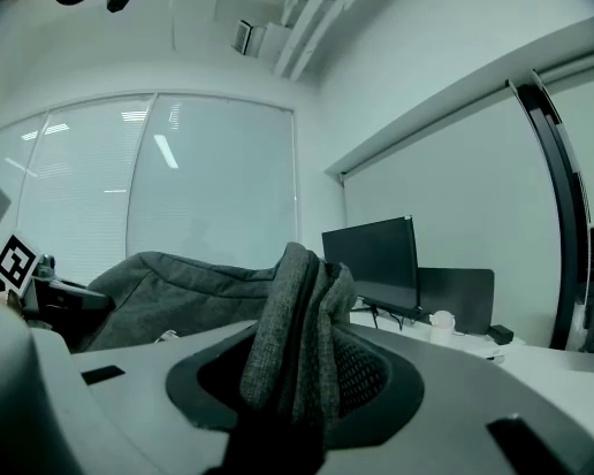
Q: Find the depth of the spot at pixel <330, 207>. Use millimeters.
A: Looks like 1371mm.
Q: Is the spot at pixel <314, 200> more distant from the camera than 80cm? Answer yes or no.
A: yes
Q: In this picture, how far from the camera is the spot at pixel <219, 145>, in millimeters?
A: I'd estimate 1075mm.
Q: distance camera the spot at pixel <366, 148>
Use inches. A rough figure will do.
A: 40in, roughly.
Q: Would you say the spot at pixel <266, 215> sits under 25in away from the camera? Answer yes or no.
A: no
